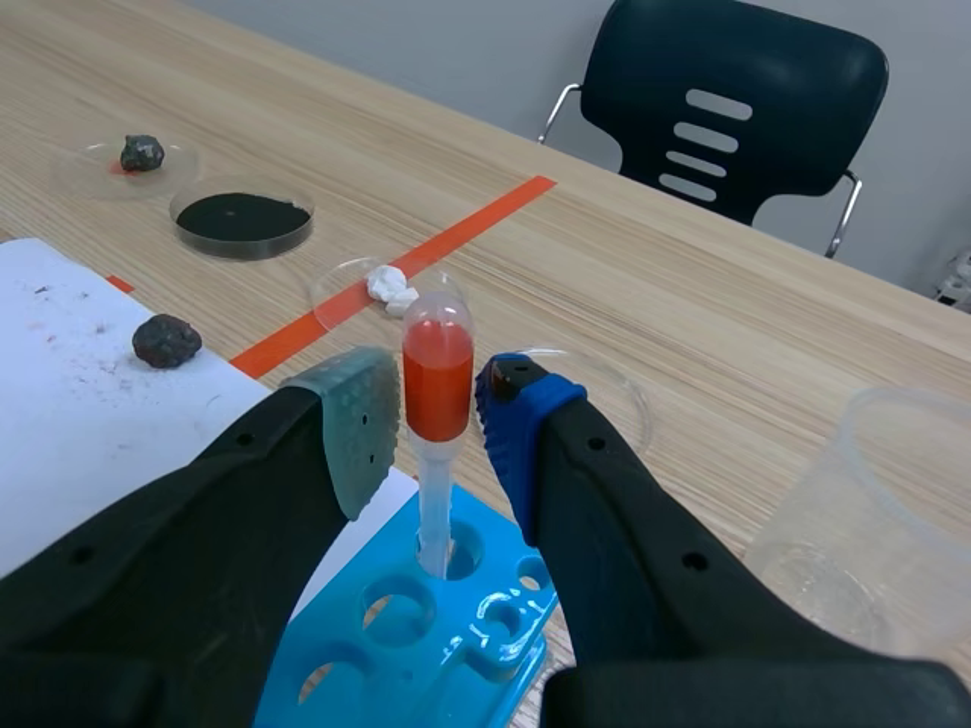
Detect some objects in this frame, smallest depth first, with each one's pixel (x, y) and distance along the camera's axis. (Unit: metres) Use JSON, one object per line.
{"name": "clear plastic cup", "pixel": [873, 546], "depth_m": 0.177}
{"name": "white paper sheet", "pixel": [85, 423], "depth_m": 0.258}
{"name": "red tape strip", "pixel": [275, 349], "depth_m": 0.310}
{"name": "petri dish", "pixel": [612, 392], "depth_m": 0.323}
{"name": "petri dish", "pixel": [372, 326], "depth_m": 0.333}
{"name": "white clay lump", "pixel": [389, 285], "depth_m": 0.344}
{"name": "petri dish", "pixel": [248, 217], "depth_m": 0.392}
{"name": "petri dish", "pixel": [91, 170], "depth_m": 0.412}
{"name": "black plastic chair", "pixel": [727, 108], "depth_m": 0.955}

